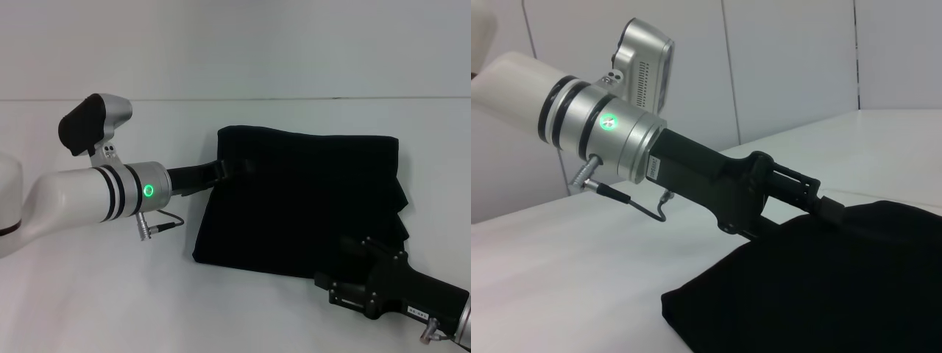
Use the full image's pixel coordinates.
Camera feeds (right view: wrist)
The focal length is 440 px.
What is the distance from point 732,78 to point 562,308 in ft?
2.321

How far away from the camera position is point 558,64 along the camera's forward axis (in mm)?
796

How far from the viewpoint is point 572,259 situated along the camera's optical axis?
0.509 meters

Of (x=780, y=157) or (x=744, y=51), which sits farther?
(x=744, y=51)

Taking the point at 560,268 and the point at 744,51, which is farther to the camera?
the point at 744,51

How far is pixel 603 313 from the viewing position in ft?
1.263

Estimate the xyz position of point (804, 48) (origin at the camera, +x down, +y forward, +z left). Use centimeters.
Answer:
(-31.7, 109.5, -22.9)

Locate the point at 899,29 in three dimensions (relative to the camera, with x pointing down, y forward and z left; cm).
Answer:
(-35.6, 108.4, -45.4)

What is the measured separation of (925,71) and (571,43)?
0.800 metres

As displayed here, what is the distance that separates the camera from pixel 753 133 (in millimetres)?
1054

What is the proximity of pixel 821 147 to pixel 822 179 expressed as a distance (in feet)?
0.727

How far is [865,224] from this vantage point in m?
0.438

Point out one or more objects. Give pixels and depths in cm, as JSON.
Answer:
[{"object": "shirt", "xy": [824, 295], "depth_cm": 35.1}]

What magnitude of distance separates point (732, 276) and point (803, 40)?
835mm

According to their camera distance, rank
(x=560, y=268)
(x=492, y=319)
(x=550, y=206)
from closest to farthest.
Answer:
(x=492, y=319), (x=560, y=268), (x=550, y=206)

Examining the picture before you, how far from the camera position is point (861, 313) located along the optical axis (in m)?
0.323

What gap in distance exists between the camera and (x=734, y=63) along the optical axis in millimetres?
993

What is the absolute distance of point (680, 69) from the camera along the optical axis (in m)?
0.924
